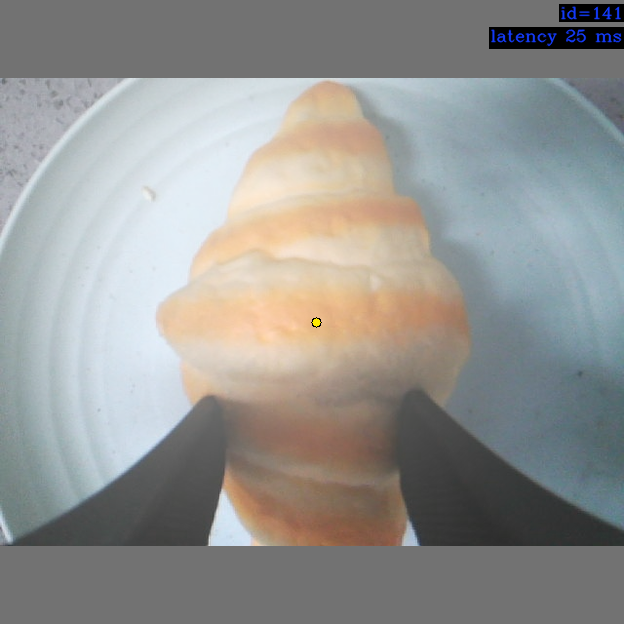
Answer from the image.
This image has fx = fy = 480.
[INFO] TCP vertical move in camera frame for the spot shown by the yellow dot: Up.
